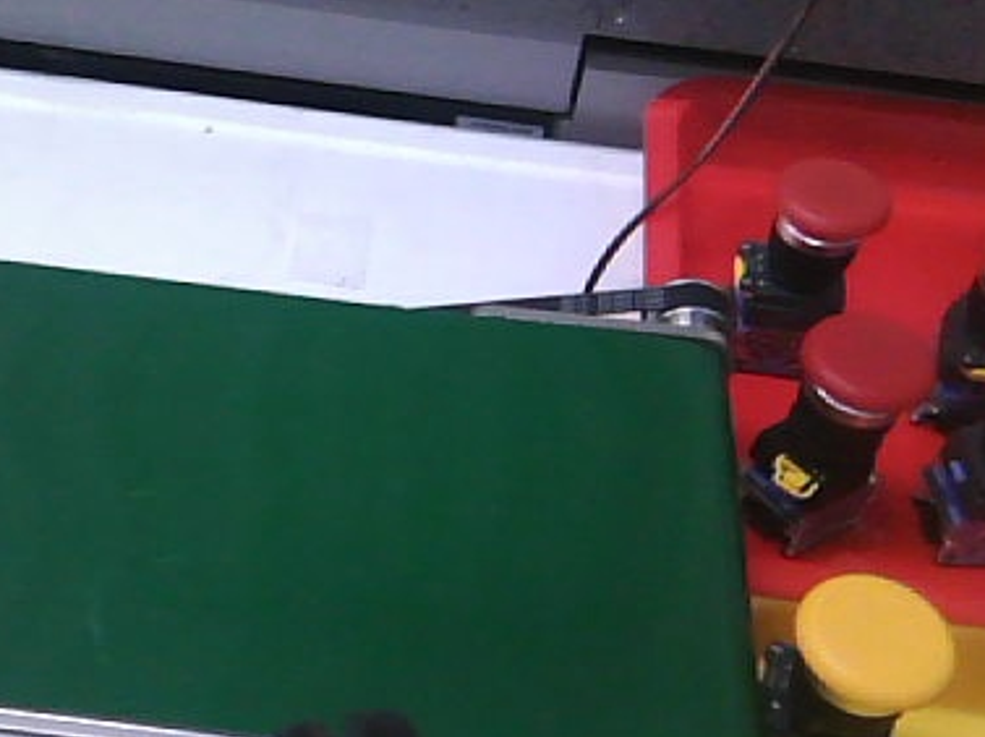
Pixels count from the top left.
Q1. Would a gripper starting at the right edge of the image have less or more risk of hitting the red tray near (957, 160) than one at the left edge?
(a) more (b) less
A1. a

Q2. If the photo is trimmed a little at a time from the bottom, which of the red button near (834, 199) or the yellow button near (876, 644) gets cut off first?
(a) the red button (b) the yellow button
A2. b

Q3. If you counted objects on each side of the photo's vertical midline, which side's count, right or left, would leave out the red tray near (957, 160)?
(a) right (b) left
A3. b

